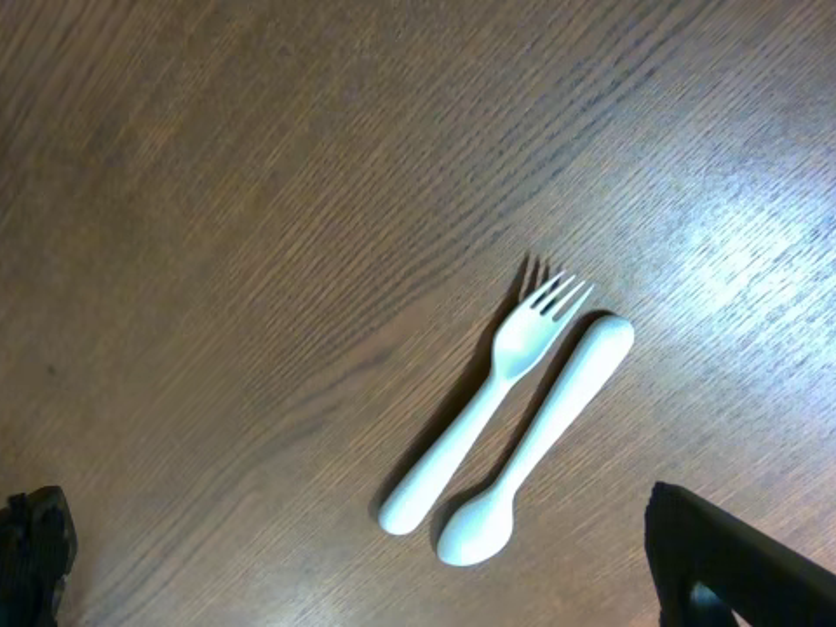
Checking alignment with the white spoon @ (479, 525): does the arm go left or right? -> Right.
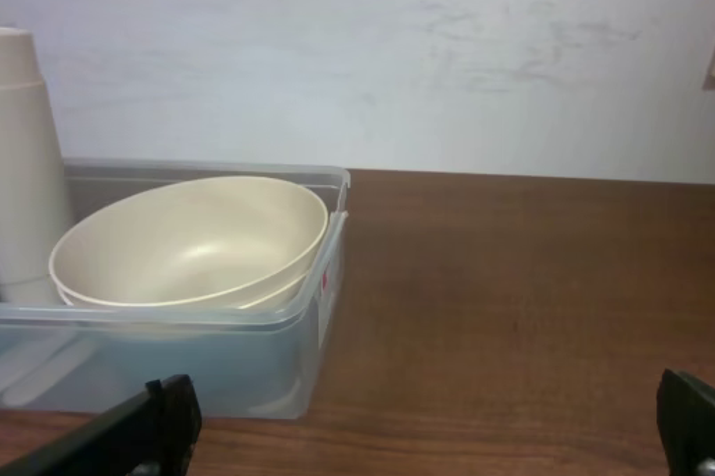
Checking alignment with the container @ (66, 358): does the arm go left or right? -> Left.
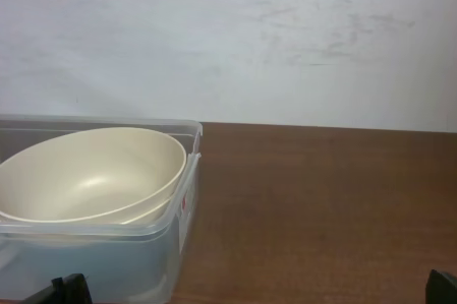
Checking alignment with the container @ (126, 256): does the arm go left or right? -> Left.
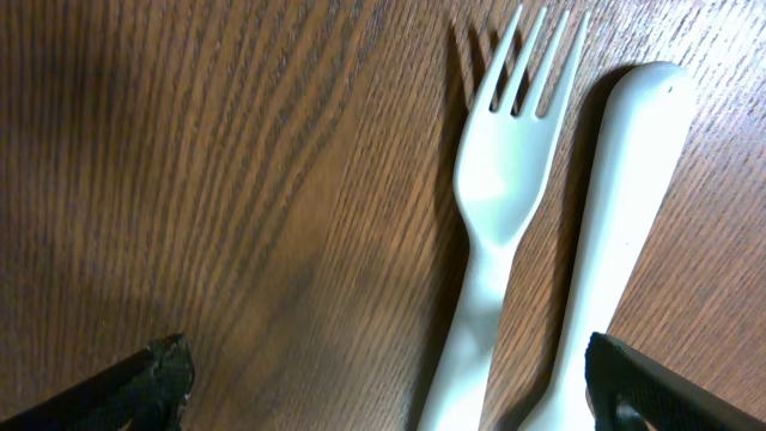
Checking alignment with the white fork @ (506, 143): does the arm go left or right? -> Right.
